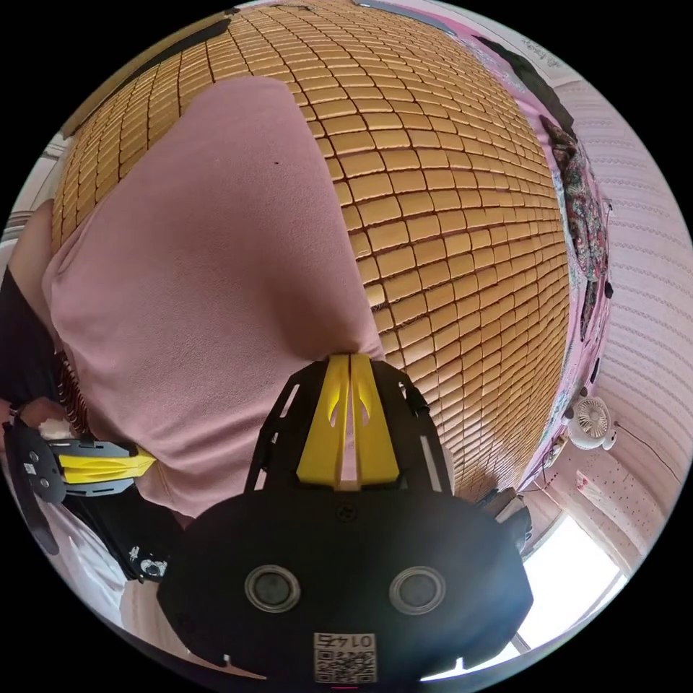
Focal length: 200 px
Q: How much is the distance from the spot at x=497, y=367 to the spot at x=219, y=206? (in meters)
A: about 0.348 meters
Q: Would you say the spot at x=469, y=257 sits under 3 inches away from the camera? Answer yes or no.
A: no
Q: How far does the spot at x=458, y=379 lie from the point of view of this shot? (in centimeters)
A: about 22.0 centimeters
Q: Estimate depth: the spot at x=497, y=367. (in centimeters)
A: about 23.9 centimeters
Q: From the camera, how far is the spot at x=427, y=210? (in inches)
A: about 5.9 inches
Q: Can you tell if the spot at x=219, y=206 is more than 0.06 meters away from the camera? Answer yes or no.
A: yes
